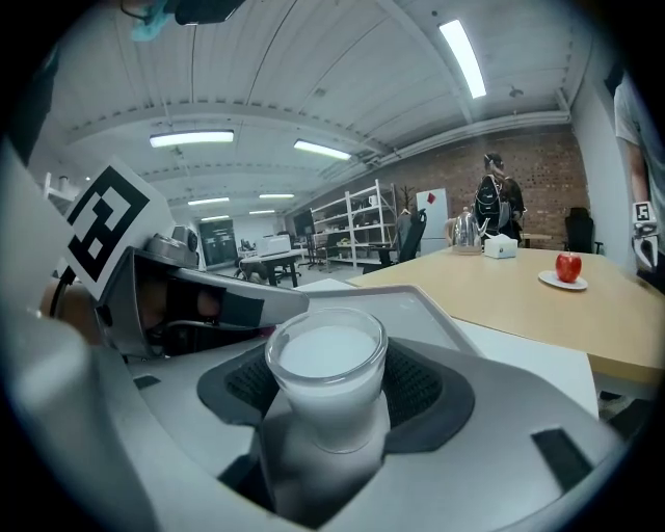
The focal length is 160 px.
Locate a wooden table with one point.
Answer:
(488, 280)

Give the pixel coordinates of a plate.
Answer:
[568, 284]

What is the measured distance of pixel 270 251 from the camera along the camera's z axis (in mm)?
2064

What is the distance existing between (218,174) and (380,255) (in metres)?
3.842

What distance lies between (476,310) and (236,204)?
6.617 meters

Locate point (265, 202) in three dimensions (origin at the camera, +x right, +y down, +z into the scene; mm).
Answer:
(-2466, -2148, 5262)

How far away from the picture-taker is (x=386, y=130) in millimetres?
2434

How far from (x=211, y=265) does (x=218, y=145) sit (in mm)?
5156

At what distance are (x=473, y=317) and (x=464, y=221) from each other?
0.684 metres

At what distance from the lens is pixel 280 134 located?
7.507 ft

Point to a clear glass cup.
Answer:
(326, 367)

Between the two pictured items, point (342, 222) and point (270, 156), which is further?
point (342, 222)

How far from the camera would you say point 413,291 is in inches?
11.24

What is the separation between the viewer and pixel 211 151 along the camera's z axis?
2.166 meters

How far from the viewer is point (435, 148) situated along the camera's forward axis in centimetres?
241.9

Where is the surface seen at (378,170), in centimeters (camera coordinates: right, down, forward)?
(115.0, -229.3, 359.7)

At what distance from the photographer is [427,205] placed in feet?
7.841

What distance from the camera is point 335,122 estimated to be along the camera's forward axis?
2.167 metres

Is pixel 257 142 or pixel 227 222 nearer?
pixel 257 142

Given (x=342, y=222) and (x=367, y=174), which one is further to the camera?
(x=342, y=222)
